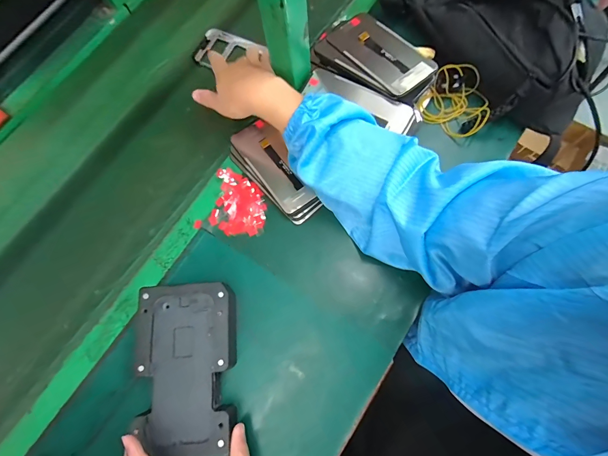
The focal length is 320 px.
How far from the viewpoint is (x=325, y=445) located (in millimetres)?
359

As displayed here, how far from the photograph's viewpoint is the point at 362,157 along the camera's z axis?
36.7 cm

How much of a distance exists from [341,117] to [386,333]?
0.273 metres

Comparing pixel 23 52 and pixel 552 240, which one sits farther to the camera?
pixel 23 52

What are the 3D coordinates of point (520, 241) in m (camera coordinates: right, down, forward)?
(0.173, 0.011, 0.253)

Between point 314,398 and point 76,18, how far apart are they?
2.456 feet

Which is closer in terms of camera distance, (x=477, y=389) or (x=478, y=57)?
(x=477, y=389)

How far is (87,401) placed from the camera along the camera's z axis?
385mm

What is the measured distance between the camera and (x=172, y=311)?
38.8cm

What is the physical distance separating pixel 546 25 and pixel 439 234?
0.318 m

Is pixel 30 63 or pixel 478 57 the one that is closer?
pixel 478 57

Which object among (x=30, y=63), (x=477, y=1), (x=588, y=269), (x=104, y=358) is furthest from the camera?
(x=30, y=63)

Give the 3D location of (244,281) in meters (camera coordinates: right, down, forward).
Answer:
(-0.080, 0.072, 0.422)

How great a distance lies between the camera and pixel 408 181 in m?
0.345

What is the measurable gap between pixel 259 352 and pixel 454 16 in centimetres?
54.4

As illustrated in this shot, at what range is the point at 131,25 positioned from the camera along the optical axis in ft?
1.941

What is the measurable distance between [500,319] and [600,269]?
0.253 feet

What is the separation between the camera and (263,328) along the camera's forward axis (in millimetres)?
407

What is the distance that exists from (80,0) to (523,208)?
2.537 feet

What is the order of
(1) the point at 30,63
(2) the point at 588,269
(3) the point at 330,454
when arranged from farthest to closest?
(1) the point at 30,63 > (3) the point at 330,454 > (2) the point at 588,269

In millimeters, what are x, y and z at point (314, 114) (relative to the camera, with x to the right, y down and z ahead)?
(12, -133, 377)

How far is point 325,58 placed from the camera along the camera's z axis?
47.2 cm

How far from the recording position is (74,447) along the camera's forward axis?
0.382 m
